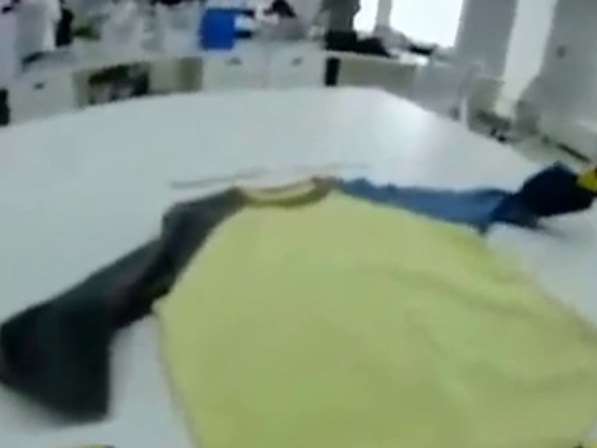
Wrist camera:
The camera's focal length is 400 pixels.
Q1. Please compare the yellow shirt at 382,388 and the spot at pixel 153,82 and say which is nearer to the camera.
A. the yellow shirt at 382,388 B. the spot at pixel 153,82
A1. A

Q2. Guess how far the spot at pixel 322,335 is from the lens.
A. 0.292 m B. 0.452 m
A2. A

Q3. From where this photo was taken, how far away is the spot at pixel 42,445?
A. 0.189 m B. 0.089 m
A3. A

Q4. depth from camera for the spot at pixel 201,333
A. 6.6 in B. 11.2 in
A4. B

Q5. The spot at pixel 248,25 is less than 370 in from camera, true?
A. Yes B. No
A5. A

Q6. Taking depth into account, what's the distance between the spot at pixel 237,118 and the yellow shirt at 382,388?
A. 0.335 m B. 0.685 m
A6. B

